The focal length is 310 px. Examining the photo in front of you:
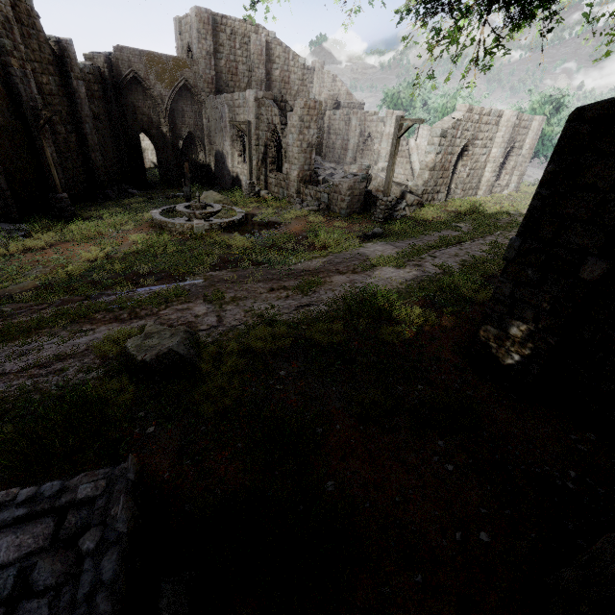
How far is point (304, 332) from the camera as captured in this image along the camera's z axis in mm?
7152

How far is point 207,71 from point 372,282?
28316 mm

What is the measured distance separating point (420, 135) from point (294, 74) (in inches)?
584

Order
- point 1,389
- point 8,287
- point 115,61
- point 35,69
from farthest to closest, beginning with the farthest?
point 115,61
point 35,69
point 8,287
point 1,389

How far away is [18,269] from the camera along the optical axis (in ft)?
30.8

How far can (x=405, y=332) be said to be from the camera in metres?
7.41

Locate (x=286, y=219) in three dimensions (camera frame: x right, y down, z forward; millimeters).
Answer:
(-1041, -4432, 15500)

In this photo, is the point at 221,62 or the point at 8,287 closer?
the point at 8,287

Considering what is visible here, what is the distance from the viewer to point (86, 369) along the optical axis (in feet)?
18.9

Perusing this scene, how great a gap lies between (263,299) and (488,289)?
6.83 metres

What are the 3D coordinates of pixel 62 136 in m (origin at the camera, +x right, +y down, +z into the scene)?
(-14.53, -10.13, 18.27)

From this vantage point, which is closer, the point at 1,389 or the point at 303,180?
the point at 1,389

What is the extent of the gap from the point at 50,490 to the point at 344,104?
42472 millimetres

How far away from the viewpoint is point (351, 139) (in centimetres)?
3288

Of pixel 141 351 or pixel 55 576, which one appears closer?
pixel 55 576

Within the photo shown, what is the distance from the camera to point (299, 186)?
19.7 meters

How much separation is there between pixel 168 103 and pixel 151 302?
25.9 meters

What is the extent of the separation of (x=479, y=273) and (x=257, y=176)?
18227mm

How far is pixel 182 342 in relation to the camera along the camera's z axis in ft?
20.8

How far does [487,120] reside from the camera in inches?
822

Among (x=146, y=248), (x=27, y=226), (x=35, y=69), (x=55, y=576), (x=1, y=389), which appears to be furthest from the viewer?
(x=35, y=69)

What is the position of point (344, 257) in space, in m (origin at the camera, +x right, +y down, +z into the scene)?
(1.35, -1.84, 11.23)

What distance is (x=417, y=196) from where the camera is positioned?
1988cm
